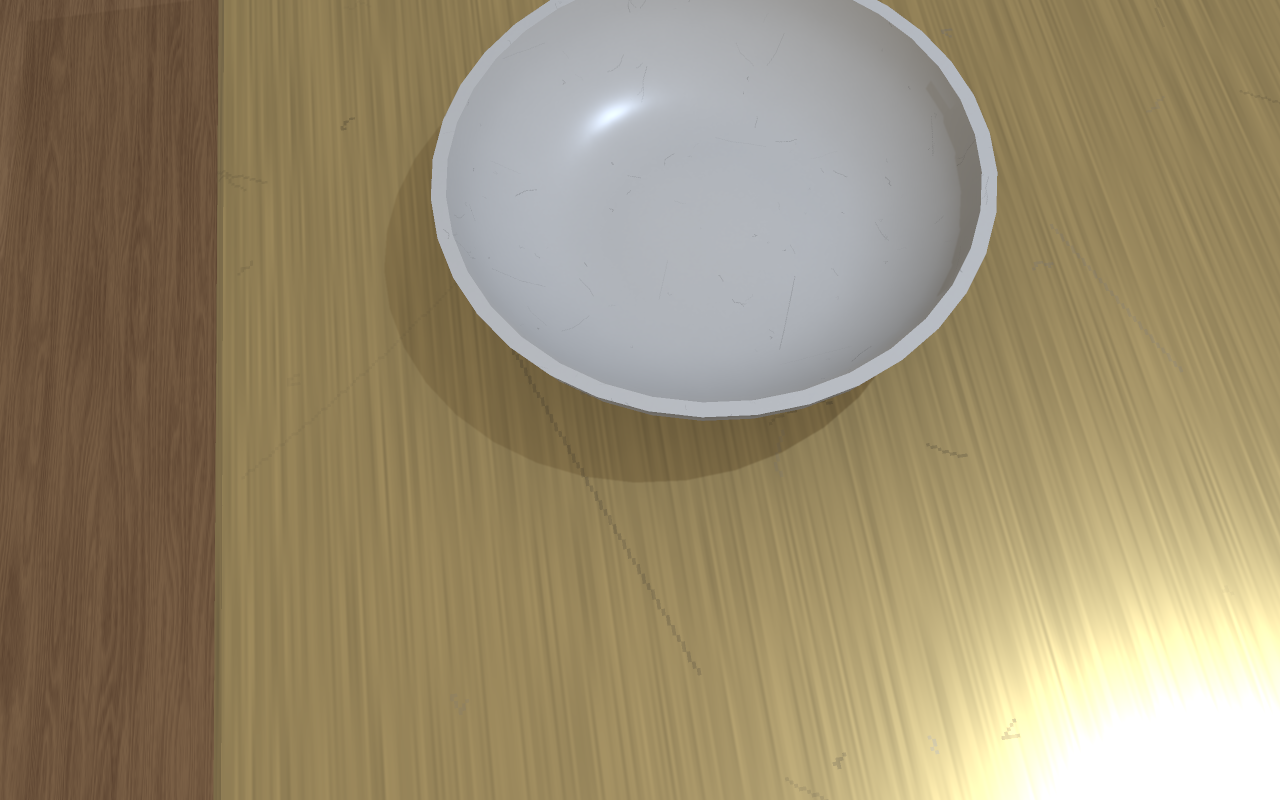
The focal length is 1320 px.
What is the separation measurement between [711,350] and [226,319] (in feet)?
0.338

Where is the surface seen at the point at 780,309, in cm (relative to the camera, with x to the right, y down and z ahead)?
(2.9, -1.9, 27.2)

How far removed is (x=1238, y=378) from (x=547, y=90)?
0.509 ft

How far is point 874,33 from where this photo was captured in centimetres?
28.1

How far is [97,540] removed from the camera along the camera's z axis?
3.127 ft

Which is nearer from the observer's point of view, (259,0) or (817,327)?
(817,327)

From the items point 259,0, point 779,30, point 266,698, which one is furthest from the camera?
point 259,0

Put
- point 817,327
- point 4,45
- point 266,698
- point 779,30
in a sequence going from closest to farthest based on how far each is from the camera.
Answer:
point 266,698, point 817,327, point 779,30, point 4,45

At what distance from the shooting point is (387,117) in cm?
30.3

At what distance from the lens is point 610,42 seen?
0.291 meters

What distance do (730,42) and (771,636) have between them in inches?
5.22

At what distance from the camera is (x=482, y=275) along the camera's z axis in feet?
0.850

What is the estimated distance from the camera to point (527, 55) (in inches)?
11.10

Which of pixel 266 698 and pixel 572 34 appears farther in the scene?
pixel 572 34

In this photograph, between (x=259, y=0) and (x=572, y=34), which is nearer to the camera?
(x=572, y=34)

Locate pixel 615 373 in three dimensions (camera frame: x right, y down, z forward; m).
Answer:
(-0.005, -0.005, 0.257)

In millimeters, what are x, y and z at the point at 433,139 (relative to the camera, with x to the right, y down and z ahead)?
(-47, -59, 300)

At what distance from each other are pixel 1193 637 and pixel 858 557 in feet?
0.203

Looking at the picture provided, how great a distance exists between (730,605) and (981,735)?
0.165 ft

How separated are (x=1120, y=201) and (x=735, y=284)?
0.087 meters

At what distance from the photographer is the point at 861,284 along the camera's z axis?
272 mm

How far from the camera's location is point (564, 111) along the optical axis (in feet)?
0.949

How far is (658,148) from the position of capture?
0.957 feet
